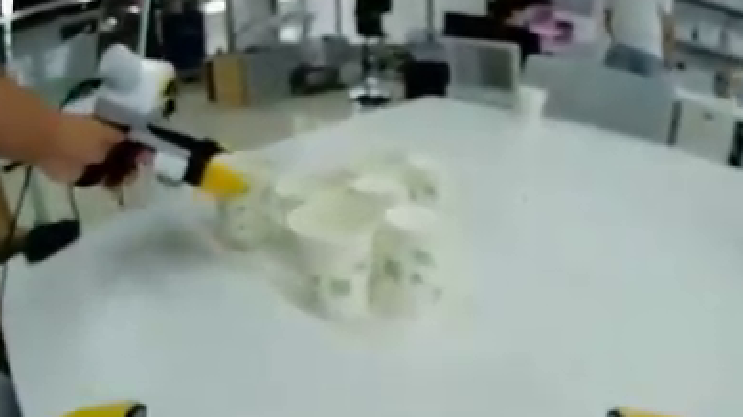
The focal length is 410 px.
Looking at the picture, what's the actual width of the white paper cup located at (332, 226)?
Answer:
About 5.8 cm.
If you measured the white paper cup located at (332, 226) with a tape, what would you get along its longest side?
Answer:
Looks like 10.8 cm.
What's the distance from my viewpoint to the white paper cup located at (332, 226)?
Answer:
31.4 cm from the camera.
